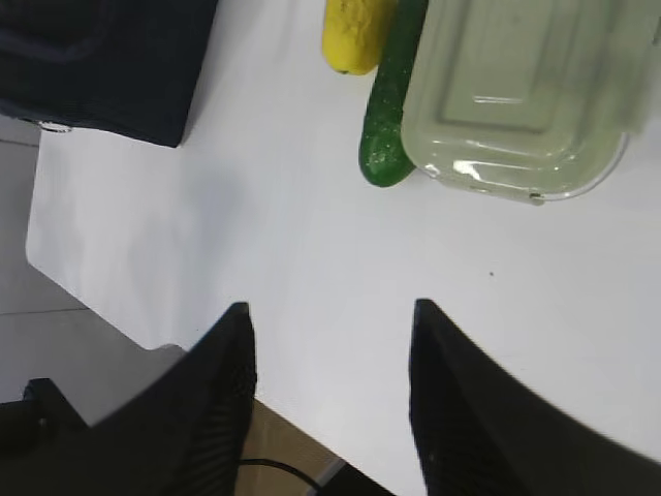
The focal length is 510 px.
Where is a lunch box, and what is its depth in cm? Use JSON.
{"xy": [516, 93], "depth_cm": 21.8}
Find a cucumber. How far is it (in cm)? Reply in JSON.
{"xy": [391, 109], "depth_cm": 28.9}
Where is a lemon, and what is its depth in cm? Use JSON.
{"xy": [353, 34], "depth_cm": 31.0}
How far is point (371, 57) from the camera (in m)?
0.320
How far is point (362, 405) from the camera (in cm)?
33.7
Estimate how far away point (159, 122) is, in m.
0.478
